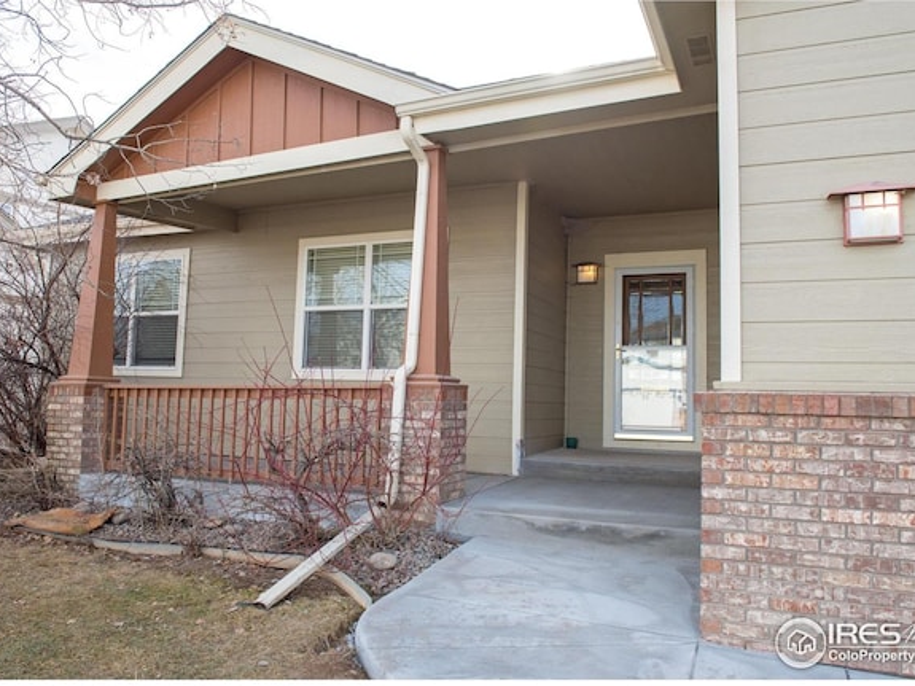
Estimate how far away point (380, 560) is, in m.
3.832
